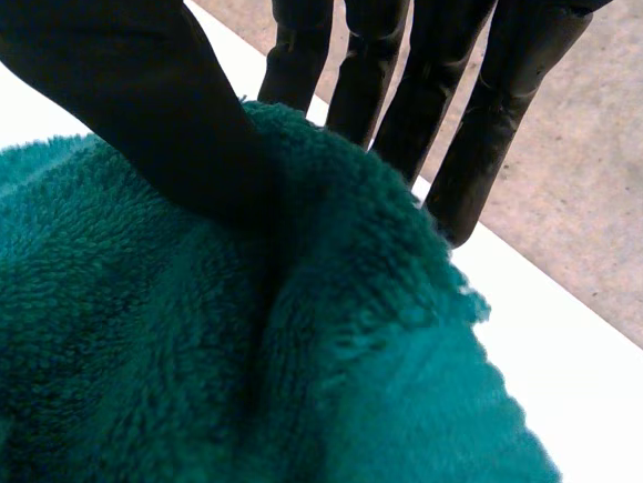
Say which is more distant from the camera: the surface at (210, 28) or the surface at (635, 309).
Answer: the surface at (210, 28)
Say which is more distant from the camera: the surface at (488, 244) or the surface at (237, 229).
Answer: the surface at (488, 244)
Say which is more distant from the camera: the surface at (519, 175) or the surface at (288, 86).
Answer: the surface at (519, 175)
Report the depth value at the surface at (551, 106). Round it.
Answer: 53 centimeters
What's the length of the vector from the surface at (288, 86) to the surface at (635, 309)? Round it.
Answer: 58 centimeters
